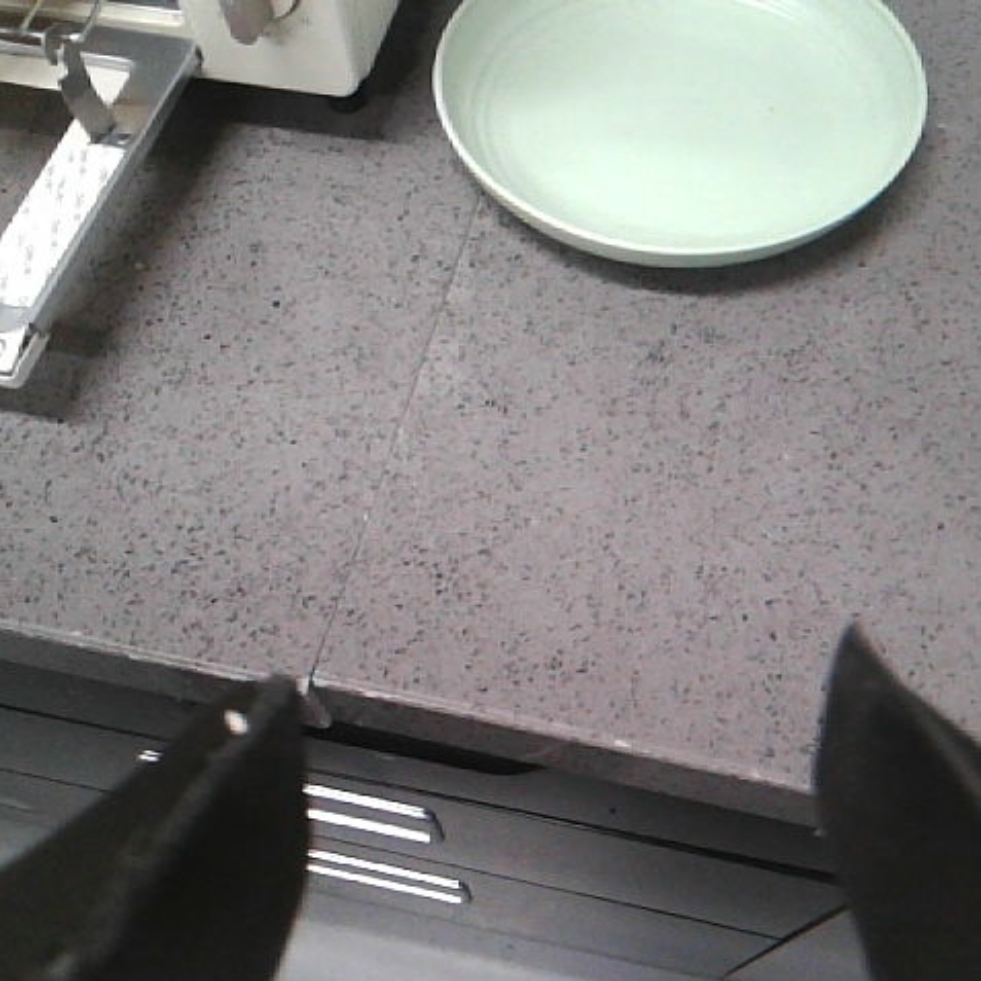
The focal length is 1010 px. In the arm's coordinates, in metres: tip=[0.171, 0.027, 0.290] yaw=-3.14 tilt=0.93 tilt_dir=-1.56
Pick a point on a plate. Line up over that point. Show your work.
Plate: pixel (655, 132)
Spot straight below the gripper: (574, 963)
Gap right in the image ≈ 0.043 m
Gap up in the image ≈ 0.314 m
Image right, in the arm's axes = (cos(yaw), sin(yaw)) = (cos(-3.14), sin(-3.14)) = (-1.000, -0.002)
Image up, in the arm's axes = (-sin(yaw), cos(yaw)) = (0.002, -1.000)
Move = gap right × image right + gap up × image up = 0.043 × (-1.000, -0.002) + 0.314 × (0.002, -1.000) = (-0.042, -0.314) m
Goal = tip + move = (0.171, 0.027) + (-0.042, -0.314) = (0.129, -0.287) m
Distance to move = √((-0.042)² + (-0.314)²) = 0.317 m
Already lined up (within 0.02 m)? 0.317 ≥ 0.02, so no
